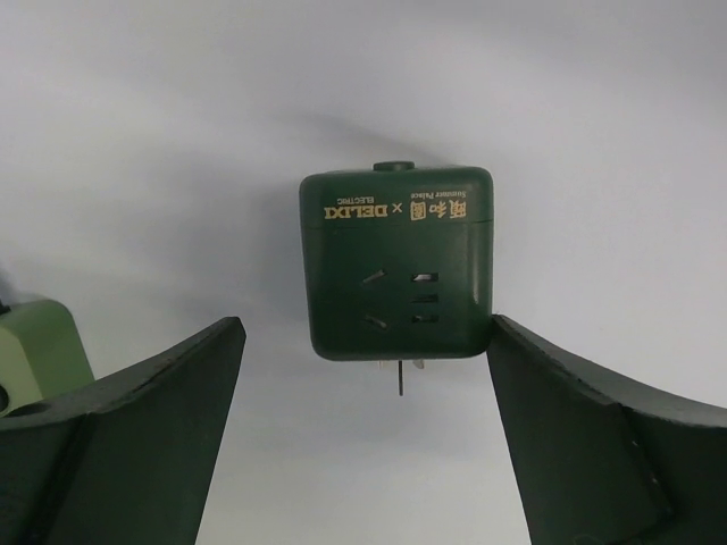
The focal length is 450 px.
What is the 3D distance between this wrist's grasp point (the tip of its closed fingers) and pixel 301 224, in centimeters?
4.2

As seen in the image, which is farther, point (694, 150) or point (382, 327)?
point (694, 150)

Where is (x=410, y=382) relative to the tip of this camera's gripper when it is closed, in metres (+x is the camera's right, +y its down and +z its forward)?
(0.021, 0.029, 0.047)

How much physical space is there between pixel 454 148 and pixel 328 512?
0.18 m

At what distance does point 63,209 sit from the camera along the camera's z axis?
0.18m

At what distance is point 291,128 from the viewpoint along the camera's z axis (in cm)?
17.1

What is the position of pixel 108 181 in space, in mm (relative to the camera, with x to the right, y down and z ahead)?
(-106, -39, 180)

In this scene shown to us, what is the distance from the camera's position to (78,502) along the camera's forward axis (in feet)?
0.22

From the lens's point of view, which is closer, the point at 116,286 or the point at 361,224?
the point at 361,224

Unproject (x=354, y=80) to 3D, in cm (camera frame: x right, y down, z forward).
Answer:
(-0.5, -7.3, 16.5)

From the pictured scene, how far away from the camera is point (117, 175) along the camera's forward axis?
7.07 inches

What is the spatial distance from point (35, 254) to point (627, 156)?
246 mm

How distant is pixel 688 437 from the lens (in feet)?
0.18

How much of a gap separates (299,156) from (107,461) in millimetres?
128

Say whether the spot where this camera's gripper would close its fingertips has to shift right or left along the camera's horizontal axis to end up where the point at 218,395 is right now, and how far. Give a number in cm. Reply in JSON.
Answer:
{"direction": "left", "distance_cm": 4.0}

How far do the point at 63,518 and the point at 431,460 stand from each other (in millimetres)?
167

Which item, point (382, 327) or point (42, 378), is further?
point (42, 378)

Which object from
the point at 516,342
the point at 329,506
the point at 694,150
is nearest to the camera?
the point at 516,342

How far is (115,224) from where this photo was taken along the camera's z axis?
0.18 meters

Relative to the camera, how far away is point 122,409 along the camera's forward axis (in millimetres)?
77

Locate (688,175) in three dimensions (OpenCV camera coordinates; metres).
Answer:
(0.122, -0.038, 0.167)

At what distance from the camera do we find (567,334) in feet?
0.61

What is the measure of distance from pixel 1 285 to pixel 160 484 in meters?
0.16

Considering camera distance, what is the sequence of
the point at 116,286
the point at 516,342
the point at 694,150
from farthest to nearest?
the point at 116,286, the point at 694,150, the point at 516,342

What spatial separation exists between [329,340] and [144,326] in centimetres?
10.9

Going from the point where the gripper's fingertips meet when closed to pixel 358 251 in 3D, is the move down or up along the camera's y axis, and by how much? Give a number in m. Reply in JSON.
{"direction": "up", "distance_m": 0.025}

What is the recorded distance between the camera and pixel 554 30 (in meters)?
0.16
